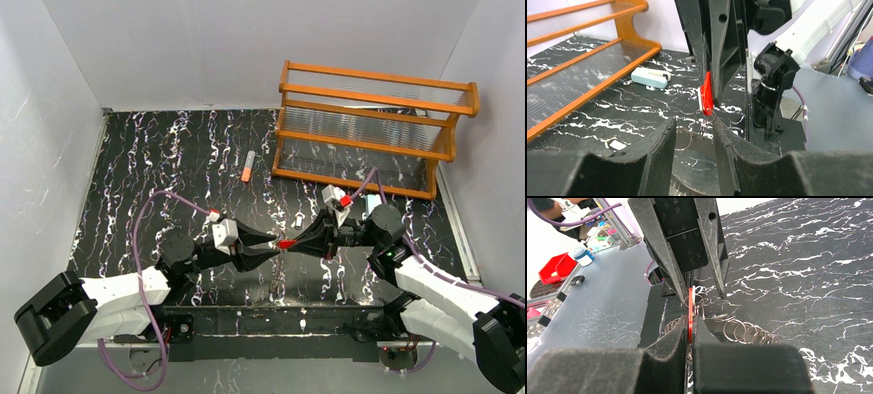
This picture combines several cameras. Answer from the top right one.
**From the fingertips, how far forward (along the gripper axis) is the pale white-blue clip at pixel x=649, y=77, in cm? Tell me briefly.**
27.4 cm more.

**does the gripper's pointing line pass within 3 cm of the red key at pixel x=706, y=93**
Yes.

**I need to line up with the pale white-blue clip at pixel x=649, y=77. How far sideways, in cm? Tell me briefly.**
Should be 12.7 cm left.

